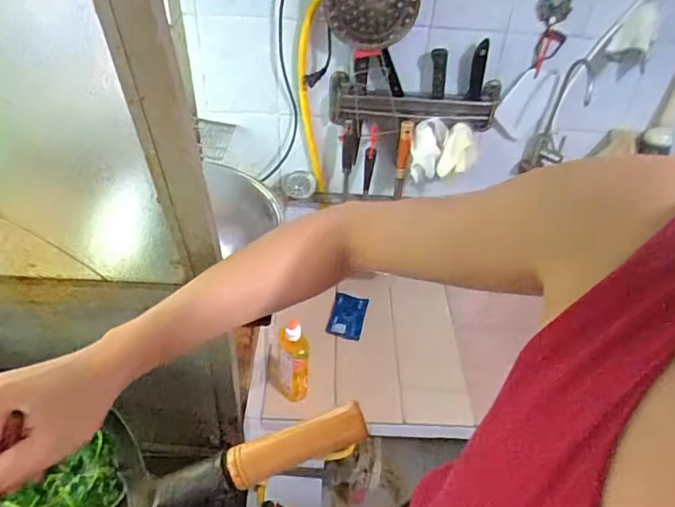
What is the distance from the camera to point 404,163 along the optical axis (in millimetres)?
1114

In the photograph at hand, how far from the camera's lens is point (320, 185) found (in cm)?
117.7

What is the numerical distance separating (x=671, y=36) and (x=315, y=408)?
106.1 centimetres

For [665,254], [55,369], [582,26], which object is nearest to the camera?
[665,254]

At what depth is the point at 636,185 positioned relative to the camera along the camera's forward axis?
0.247 m

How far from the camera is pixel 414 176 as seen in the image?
1097 mm

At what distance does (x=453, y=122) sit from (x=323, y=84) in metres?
0.277

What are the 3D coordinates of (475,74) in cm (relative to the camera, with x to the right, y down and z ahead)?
(27.1, -35.1, 101.6)

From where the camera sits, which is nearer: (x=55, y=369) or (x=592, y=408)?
(x=592, y=408)

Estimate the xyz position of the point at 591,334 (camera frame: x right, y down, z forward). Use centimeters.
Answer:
(11.8, 3.8, 24.0)

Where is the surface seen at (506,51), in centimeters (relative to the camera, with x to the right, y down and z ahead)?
(32.4, -38.6, 99.2)

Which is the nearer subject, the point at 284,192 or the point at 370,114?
the point at 370,114

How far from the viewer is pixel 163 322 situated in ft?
1.183

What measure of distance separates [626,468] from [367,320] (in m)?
1.006

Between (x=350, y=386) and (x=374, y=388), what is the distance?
0.193 ft

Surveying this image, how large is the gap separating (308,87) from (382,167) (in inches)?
9.48

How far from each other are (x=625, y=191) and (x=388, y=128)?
0.870m

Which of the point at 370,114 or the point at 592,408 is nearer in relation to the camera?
the point at 592,408

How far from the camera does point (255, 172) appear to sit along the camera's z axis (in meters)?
1.146

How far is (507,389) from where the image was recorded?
28.2 centimetres

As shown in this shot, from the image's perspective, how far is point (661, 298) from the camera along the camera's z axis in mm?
217

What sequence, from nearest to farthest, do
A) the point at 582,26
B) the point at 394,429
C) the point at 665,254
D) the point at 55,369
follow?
the point at 665,254
the point at 55,369
the point at 582,26
the point at 394,429

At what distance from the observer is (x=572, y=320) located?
25.1 centimetres
